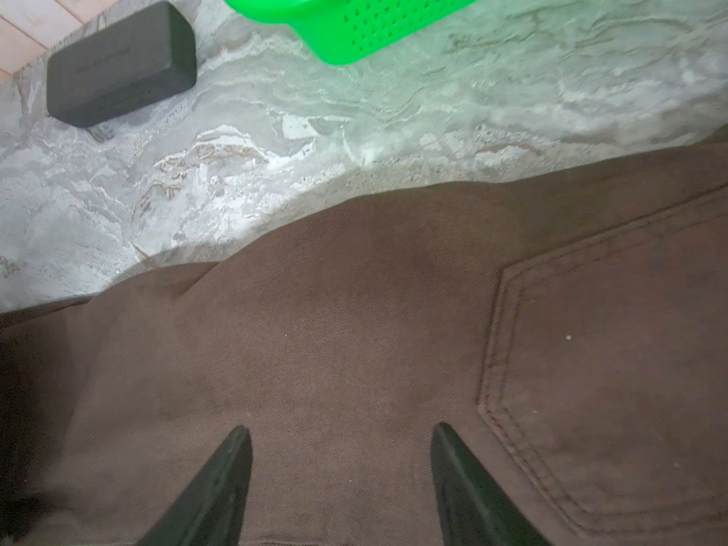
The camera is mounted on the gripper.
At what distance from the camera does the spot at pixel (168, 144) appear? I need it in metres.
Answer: Roughly 0.280 m
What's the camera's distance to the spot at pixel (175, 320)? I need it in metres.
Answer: Roughly 0.231 m
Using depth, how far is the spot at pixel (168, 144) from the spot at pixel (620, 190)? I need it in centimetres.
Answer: Roughly 34.4 cm
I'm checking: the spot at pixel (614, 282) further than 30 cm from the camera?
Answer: No
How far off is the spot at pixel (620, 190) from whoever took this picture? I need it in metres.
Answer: Roughly 0.154 m
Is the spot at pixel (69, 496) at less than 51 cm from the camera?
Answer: Yes
